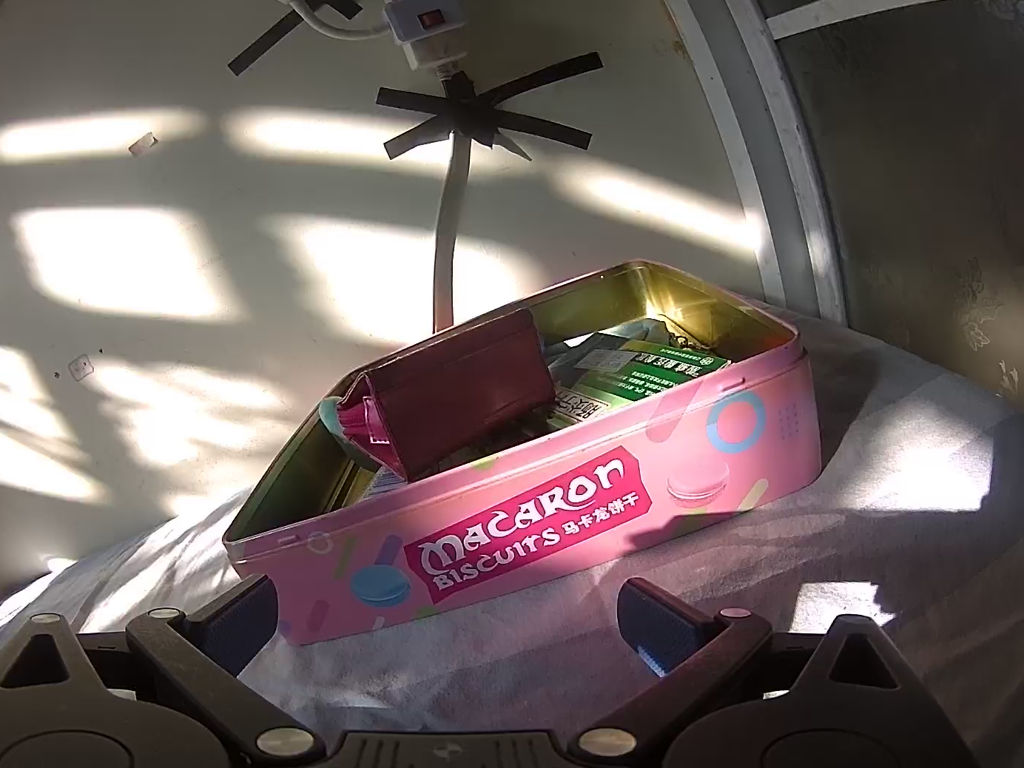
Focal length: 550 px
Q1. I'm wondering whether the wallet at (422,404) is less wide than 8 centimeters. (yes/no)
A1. yes

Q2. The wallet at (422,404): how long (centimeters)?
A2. 10.7 centimeters

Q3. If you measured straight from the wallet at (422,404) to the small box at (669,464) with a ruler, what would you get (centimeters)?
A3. 11.0 centimeters

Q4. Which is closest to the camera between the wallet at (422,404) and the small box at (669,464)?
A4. the small box

